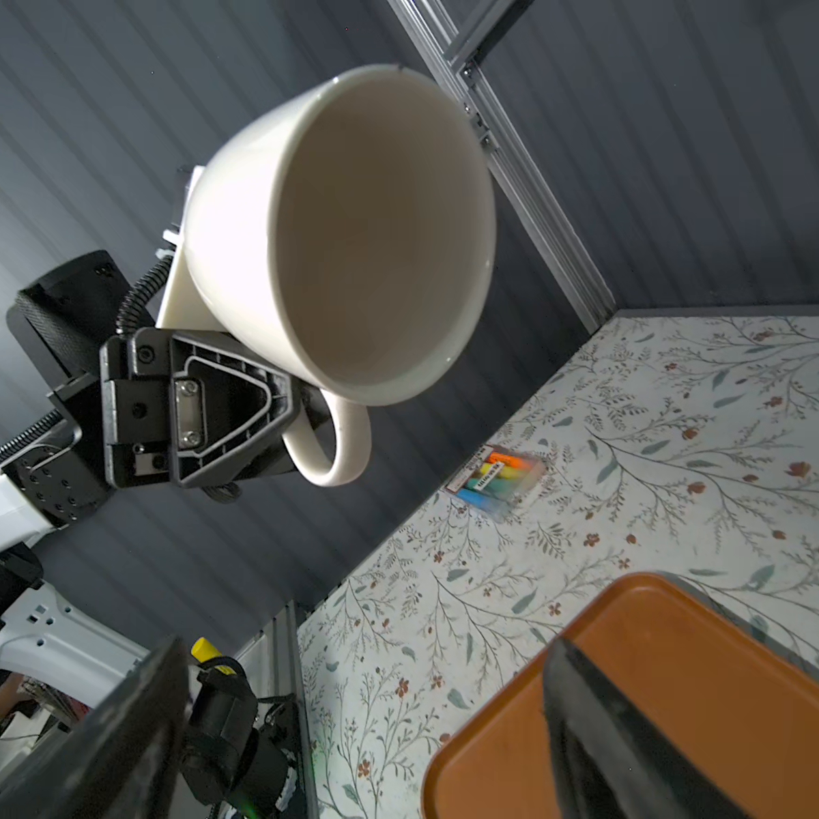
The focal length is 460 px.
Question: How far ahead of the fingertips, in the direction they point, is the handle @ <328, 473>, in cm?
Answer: That'd be 6.6 cm.

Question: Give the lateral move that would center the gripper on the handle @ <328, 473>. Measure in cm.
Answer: 1.1 cm to the left, roughly.

